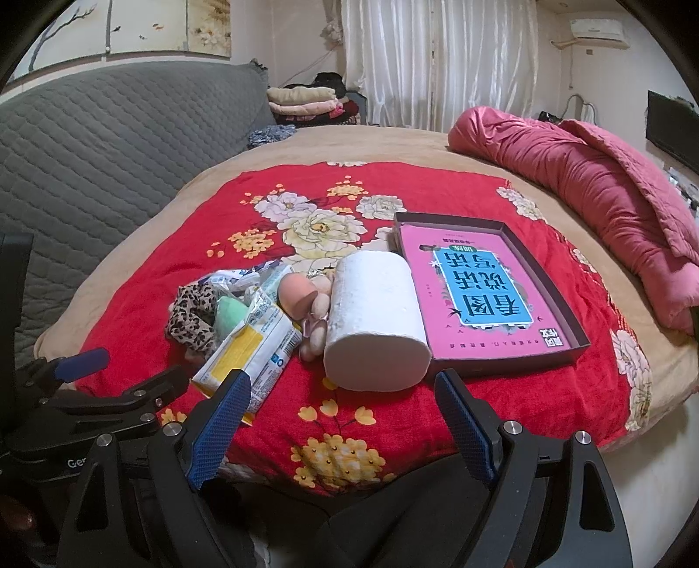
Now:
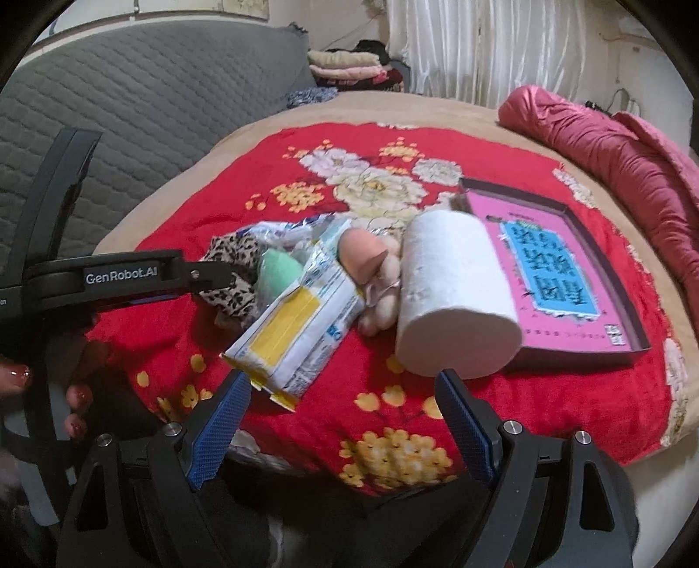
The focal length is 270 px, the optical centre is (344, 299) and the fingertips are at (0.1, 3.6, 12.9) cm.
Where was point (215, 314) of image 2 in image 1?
[185, 350]
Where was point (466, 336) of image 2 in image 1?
[374, 355]
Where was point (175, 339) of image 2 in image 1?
[153, 371]
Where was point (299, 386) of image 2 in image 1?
[253, 403]
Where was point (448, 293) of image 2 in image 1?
[355, 322]
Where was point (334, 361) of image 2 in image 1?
[280, 383]
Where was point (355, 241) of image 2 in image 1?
[290, 285]
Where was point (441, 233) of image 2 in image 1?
[357, 272]
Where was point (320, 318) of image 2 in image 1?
[264, 349]
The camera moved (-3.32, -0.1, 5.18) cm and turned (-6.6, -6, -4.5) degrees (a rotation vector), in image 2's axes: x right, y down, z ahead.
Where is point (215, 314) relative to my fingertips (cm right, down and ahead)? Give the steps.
In image 1: (185, 350)
Lens distortion: too large to triangulate
Depth ≈ 24.6 cm
Right of the camera ≈ -12.8 cm
Down from the camera ≈ 1.6 cm
From the fingertips = (right, down, depth) - fingertips = (-12.8, 1.6, 24.6) - (0.1, 3.6, 12.9) = (-12.9, -2.0, 11.7) cm
Would closing now pinch that exact spot? no
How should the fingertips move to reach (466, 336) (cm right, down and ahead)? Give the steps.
In image 1: (374, 355)
Lens distortion: too large to triangulate
Depth ≈ 16.0 cm
Right of the camera ≈ 7.8 cm
Down from the camera ≈ 2.4 cm
From the fingertips = (right, down, depth) - fingertips = (7.8, 2.4, 16.0) - (0.1, 3.6, 12.9) = (7.7, -1.2, 3.1) cm
Would closing now pinch that exact spot? no
